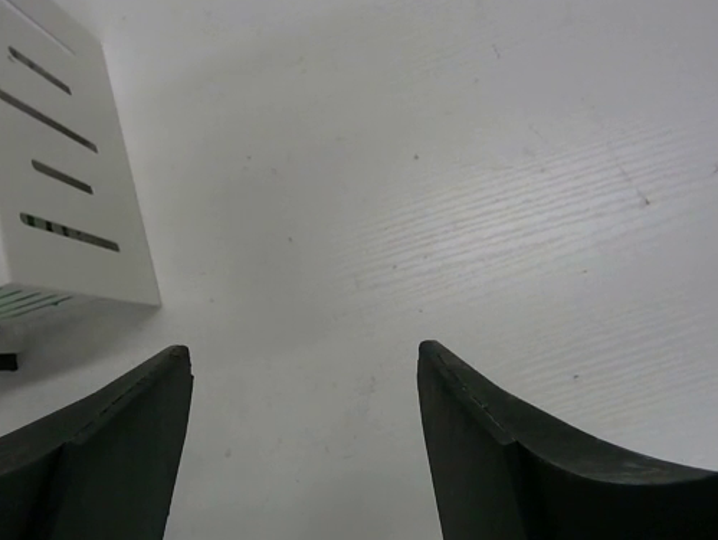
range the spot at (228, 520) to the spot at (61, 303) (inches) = 6.1
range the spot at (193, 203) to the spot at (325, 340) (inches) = 4.7
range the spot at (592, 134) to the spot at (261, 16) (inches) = 8.4
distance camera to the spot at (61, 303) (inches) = 11.5
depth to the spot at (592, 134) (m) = 0.318
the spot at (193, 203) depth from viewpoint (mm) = 351
